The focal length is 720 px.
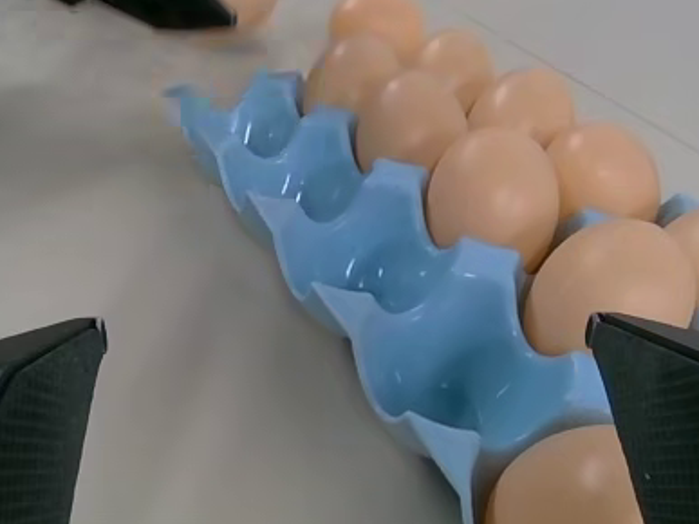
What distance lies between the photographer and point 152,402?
0.197m

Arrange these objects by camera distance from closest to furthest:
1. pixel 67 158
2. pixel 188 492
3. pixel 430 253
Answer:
pixel 188 492
pixel 430 253
pixel 67 158

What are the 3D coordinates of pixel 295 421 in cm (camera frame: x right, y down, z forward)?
(-1.5, 4.5, 19.9)

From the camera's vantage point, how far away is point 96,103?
32.8 cm

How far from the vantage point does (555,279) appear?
200 mm

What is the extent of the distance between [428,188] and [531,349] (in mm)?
68

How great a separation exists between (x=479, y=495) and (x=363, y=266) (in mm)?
98

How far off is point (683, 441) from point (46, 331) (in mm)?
77

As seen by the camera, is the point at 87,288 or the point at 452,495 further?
the point at 87,288

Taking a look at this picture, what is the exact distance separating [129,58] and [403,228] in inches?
8.42

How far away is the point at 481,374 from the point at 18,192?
0.604ft

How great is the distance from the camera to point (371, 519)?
0.177 metres

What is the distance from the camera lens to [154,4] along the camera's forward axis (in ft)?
0.969

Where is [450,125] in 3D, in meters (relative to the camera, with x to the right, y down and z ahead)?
(0.035, -0.048, 0.255)

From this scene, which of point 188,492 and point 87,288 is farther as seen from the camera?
point 87,288

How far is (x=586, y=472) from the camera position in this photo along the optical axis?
145 millimetres

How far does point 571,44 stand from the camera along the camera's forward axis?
46.8 centimetres

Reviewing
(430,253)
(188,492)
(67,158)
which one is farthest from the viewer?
(67,158)

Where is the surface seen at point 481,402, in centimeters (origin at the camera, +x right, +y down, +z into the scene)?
(3.7, 3.9, 19.9)

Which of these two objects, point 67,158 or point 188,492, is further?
point 67,158

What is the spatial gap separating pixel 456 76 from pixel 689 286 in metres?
0.149

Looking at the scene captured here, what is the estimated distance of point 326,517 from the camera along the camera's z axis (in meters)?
0.176

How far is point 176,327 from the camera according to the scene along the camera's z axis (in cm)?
22.1
